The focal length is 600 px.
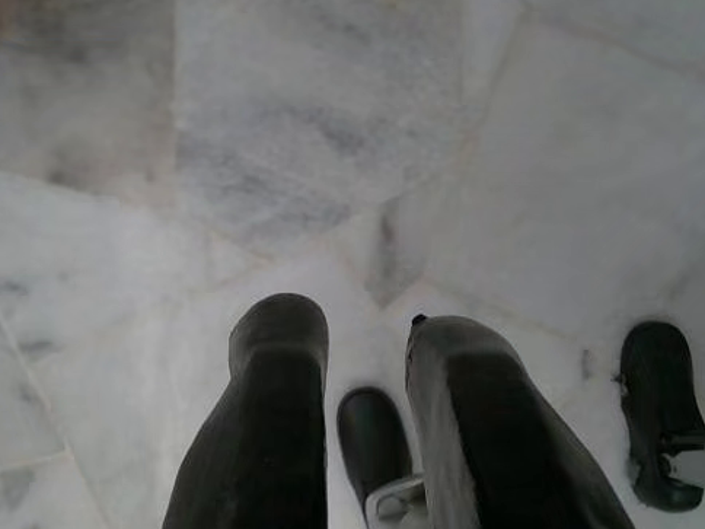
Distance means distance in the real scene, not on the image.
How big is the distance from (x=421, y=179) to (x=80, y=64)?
1.295 ft

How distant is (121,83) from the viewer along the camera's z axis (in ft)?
2.05

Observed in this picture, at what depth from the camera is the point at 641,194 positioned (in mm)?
648

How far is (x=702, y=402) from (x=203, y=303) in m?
0.55

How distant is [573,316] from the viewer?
2.123ft

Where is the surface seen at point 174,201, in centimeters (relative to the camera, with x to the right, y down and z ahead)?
(-19.5, -6.8, 62.7)

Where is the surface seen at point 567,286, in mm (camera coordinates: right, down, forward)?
(231, 24, 646)

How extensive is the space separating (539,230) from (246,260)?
318 millimetres

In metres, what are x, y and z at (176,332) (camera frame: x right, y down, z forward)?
(-0.193, 0.075, 0.628)

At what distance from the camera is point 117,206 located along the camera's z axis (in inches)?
24.60

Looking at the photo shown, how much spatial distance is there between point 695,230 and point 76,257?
67.3cm

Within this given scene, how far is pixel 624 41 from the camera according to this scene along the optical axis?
645mm

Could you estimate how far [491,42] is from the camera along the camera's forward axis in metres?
0.64

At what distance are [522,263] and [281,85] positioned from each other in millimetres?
324

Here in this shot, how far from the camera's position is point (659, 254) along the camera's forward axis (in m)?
0.65

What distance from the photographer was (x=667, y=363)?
62.0 cm

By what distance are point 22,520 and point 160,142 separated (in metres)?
0.45

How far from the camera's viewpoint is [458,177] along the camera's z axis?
0.64 m
